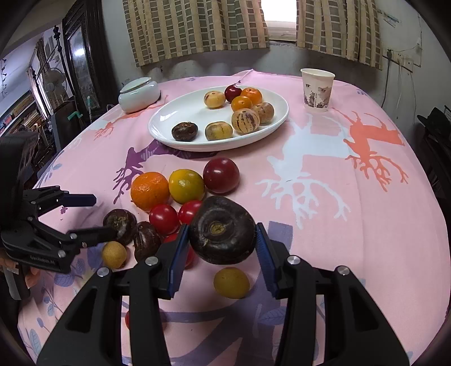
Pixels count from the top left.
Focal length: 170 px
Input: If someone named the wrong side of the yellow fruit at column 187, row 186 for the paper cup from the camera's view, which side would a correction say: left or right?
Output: right
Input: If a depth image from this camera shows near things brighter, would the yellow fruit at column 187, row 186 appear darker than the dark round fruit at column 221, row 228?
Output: yes
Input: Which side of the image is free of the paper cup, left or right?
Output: left
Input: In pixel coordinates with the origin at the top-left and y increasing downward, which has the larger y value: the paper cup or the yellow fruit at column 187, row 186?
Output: the yellow fruit
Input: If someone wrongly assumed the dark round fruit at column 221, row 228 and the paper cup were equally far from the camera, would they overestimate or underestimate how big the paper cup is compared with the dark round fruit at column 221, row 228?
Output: underestimate
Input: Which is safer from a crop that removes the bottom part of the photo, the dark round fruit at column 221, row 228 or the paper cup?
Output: the paper cup
